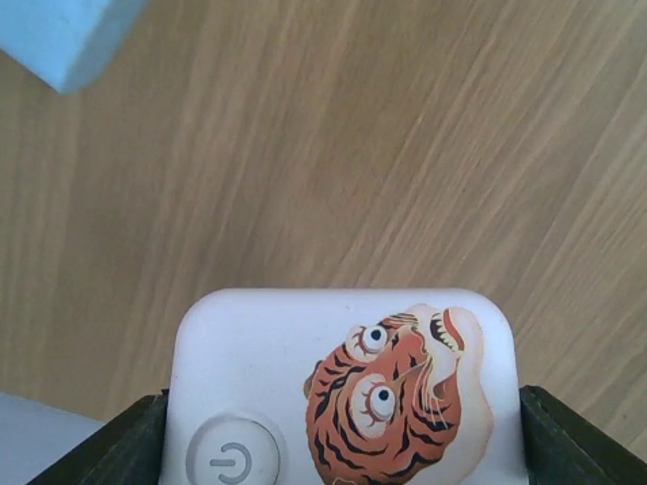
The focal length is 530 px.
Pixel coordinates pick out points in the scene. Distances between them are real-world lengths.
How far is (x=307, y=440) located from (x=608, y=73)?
14.0cm

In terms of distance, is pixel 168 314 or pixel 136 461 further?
pixel 168 314

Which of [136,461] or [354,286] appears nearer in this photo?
[136,461]

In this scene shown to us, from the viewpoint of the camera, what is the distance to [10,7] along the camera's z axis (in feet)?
0.44

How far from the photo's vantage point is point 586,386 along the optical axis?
21.6 cm

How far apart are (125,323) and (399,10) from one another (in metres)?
0.16

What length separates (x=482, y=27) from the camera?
0.496 ft

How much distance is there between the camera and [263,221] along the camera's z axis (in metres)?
0.19

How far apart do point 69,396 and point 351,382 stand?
0.685 ft

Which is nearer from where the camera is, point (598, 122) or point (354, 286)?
point (598, 122)

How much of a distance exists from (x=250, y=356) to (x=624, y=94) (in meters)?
0.14

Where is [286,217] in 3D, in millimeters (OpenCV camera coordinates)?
(-13, -9, 188)

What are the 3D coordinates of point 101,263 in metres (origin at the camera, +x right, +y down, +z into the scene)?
(-0.085, 0.008, 0.206)

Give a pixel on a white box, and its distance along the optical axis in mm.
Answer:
(341, 443), 79 mm

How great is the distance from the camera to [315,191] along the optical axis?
7.18 inches

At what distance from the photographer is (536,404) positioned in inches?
3.17

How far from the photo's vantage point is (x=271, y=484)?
0.08 meters

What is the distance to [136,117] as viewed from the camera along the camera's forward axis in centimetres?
17.4
